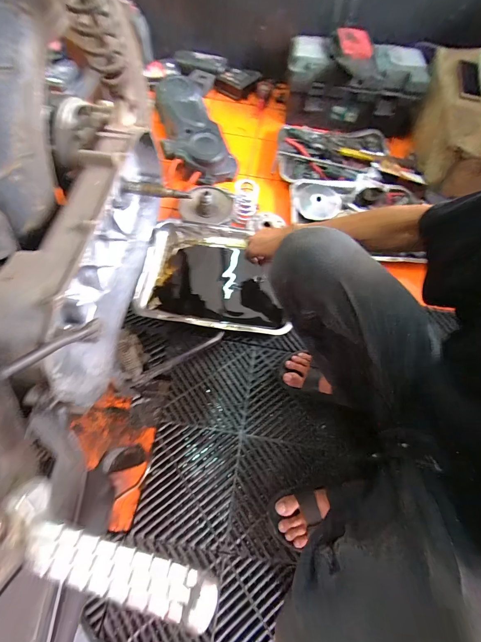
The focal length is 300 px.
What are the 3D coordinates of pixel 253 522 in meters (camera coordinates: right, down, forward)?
(0.023, 0.383, 0.581)

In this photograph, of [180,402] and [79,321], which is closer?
[79,321]

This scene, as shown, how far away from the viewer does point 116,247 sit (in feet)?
1.774

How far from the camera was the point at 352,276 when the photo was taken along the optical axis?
1.071 feet

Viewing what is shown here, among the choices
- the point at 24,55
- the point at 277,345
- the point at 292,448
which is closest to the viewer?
the point at 24,55

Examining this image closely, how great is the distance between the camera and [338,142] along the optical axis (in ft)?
3.352

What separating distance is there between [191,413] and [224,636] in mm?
364

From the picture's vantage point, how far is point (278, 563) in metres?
0.556

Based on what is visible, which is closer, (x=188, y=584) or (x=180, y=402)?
(x=188, y=584)

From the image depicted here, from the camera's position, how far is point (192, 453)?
62.7cm

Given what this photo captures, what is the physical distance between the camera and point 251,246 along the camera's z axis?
0.657 meters

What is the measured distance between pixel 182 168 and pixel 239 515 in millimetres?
895

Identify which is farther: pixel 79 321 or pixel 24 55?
pixel 79 321

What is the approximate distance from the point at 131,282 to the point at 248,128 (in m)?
0.834

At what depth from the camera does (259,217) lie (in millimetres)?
857

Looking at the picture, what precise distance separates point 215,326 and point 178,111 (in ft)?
2.309

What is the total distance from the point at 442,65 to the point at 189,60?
86.9 centimetres

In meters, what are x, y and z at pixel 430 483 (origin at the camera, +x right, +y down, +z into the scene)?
(0.240, 0.205, 0.387)

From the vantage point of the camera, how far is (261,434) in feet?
2.138

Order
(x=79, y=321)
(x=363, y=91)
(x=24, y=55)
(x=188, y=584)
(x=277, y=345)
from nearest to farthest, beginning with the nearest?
1. (x=188, y=584)
2. (x=24, y=55)
3. (x=79, y=321)
4. (x=277, y=345)
5. (x=363, y=91)

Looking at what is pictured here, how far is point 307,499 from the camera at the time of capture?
57.7 cm

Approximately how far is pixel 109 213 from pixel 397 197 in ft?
2.678

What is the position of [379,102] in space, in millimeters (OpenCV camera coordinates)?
(444, -699, 939)
